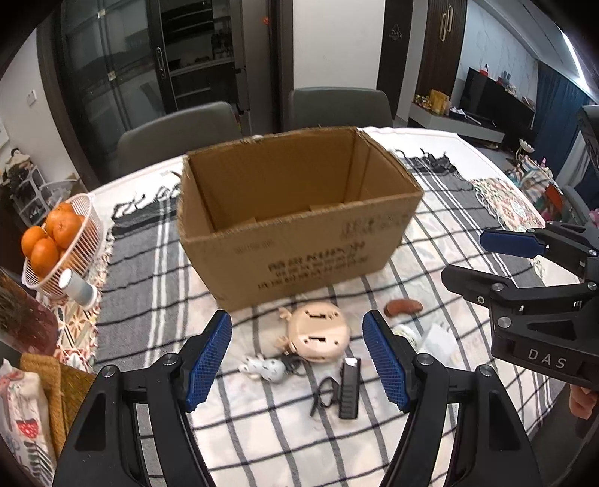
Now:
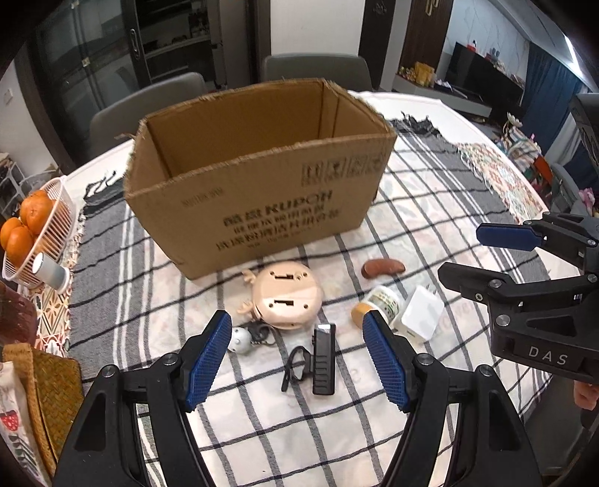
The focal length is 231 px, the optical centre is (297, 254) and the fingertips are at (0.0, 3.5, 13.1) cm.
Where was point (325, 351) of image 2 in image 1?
[352, 382]
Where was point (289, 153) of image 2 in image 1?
[334, 213]
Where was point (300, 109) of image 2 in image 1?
[333, 155]
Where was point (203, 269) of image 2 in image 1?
[240, 304]
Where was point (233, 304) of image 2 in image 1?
[268, 337]
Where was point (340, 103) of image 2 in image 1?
[371, 153]
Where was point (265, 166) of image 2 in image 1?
[313, 224]
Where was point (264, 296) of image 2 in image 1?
[299, 333]
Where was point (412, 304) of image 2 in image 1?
[427, 340]
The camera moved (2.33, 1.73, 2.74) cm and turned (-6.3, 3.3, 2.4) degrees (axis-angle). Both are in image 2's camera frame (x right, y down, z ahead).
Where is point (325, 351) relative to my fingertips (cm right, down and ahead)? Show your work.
Same point in image 1: (352, 382)
Lens distortion: too large to triangulate
Estimated depth ≈ 20.0 cm
Right of the camera ≈ 2.7 cm
Down from the camera ≈ 9.0 cm
Offset = (right, down, depth) - fingertips = (2.7, 9.0, 20.0) - (0.0, 3.5, 13.1) = (2.7, 5.5, 6.9) cm
Between the fingers? no
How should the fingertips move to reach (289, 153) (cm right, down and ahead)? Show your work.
Same point in image 1: (334, 213)
Lens distortion: too large to triangulate
Estimated depth ≈ 15.1 cm
Right of the camera ≈ -0.5 cm
Down from the camera ≈ -7.1 cm
Offset = (right, down, depth) - fingertips = (-0.5, -7.1, 15.1) - (0.0, 3.5, 13.1) = (-0.5, -10.6, 2.0) cm
Between the fingers? no
